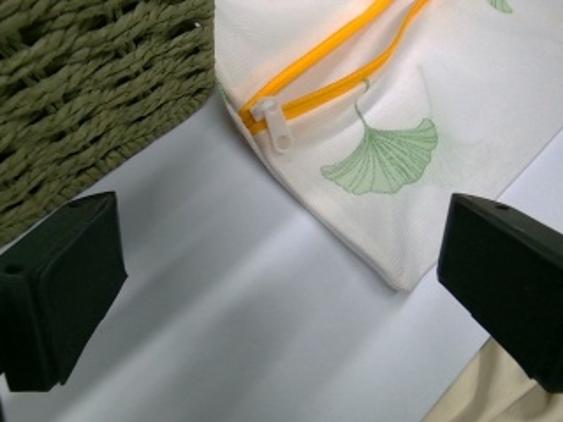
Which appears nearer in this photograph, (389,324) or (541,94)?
(389,324)

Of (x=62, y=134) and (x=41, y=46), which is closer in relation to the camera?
(x=41, y=46)

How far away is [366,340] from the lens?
0.145 m

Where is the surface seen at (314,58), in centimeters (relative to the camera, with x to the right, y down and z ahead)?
(1.5, -7.0, 17.7)

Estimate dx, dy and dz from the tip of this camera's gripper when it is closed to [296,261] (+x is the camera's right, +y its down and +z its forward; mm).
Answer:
(3, 17, 37)

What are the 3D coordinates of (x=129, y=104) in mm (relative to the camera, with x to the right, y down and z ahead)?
(-51, -36, 125)

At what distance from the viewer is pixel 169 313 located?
0.135 metres

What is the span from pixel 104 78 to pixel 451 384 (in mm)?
160

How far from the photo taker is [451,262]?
9.7cm

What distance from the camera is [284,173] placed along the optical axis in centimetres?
15.8

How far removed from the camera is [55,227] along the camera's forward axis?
7.4 centimetres

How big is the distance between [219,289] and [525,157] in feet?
0.501

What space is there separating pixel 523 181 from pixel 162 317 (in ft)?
0.547

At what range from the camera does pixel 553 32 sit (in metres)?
0.211

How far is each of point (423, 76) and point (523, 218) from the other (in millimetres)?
122

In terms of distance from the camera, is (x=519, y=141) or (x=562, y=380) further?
(x=519, y=141)

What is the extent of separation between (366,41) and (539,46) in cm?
9.5

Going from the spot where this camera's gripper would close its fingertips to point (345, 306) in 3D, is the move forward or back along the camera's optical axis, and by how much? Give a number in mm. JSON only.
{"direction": "forward", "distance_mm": 36}

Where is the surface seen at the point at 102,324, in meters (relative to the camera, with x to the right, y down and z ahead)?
(-0.063, 0.040, 0.129)

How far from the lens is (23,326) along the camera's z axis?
0.060 m

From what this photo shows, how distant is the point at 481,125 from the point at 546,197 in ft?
0.141

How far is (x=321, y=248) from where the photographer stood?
0.153 metres

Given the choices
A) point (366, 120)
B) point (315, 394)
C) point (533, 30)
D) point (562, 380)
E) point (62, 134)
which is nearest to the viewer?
point (562, 380)

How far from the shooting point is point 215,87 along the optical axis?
6.38 inches

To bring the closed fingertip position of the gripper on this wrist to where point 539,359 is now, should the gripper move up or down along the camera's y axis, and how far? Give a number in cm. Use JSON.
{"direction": "down", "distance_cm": 2.6}

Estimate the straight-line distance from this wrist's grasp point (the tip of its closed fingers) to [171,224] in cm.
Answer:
5.5

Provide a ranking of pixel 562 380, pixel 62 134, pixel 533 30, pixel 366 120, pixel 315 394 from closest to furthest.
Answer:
pixel 562 380 < pixel 62 134 < pixel 315 394 < pixel 366 120 < pixel 533 30
